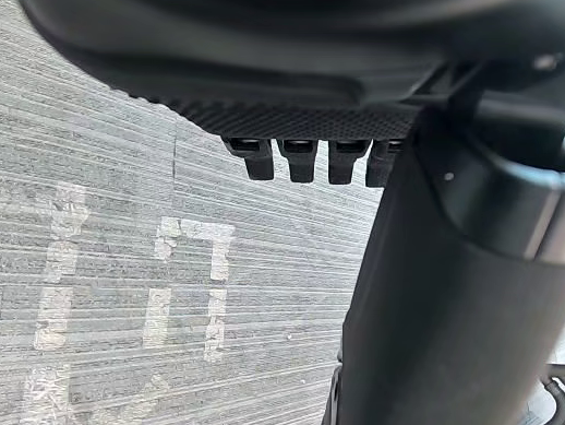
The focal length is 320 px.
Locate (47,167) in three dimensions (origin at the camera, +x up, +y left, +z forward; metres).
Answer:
(0.074, 0.392, 0.607)

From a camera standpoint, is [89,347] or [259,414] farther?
[259,414]

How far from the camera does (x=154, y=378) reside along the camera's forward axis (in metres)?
0.620

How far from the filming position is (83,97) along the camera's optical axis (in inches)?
26.48

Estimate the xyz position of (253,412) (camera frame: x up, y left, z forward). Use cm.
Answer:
(-45.2, 6.4, 72.3)

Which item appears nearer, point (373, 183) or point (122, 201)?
point (373, 183)

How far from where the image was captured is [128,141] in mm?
702

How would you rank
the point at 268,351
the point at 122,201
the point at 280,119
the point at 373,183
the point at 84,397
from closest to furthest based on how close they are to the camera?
the point at 280,119 < the point at 373,183 < the point at 84,397 < the point at 122,201 < the point at 268,351

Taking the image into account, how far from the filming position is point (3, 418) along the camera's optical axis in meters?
0.487

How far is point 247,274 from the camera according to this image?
796 millimetres

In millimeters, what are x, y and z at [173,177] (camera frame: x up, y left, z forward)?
(74, 228, 741)

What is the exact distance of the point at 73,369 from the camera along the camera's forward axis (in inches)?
21.79

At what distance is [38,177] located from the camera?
1.954 ft

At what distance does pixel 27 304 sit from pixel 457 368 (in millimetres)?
660

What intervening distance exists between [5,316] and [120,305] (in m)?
0.153

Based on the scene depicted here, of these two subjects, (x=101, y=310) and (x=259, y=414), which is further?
(x=259, y=414)

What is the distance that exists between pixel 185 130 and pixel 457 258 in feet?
2.659

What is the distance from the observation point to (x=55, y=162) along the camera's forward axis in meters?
0.616

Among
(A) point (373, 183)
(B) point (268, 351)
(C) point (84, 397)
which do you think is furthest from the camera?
(B) point (268, 351)

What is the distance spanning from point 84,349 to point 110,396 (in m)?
0.093

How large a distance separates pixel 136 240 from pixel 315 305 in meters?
0.498

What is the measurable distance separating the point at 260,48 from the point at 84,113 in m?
0.739

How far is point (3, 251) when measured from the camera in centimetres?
54.3
